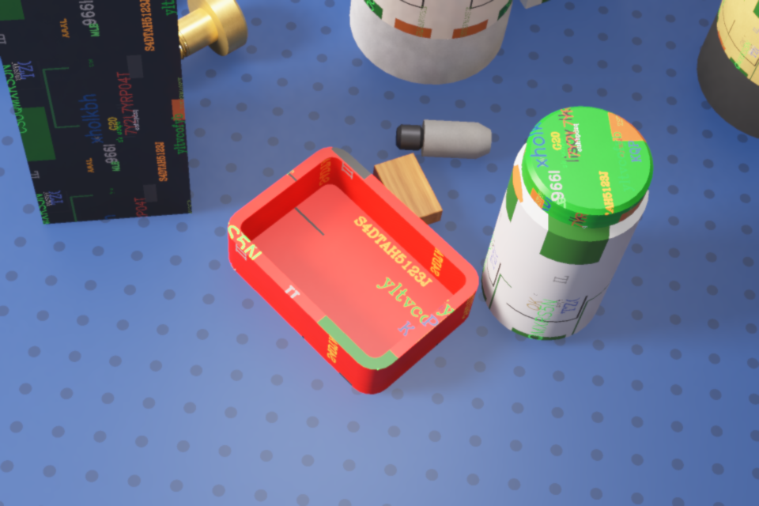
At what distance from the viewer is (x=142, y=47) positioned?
1.938ft

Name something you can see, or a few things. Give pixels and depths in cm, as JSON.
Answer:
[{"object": "plug", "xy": [445, 139], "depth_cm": 72.8}, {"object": "tray", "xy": [351, 269], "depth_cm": 70.3}]

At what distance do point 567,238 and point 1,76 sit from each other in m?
0.330

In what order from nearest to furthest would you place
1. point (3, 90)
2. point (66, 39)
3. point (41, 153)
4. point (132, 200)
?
point (66, 39), point (41, 153), point (132, 200), point (3, 90)

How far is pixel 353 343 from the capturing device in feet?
2.145

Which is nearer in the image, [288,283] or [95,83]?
[95,83]

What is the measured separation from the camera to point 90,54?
1.936 ft

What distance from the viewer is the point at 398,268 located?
2.313ft

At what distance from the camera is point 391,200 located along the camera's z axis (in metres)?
0.694

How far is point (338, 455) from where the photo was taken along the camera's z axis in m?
0.657

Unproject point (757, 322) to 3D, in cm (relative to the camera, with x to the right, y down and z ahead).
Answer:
(19.2, 3.5, 71.0)

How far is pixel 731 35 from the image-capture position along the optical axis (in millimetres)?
733

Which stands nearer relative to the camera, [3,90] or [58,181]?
[58,181]

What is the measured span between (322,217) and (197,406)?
4.74 inches

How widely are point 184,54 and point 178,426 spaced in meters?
0.206

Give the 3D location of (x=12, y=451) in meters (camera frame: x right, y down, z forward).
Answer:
(-0.170, 0.092, 0.645)

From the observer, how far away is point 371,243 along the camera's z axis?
2.333 ft

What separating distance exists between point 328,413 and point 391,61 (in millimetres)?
205
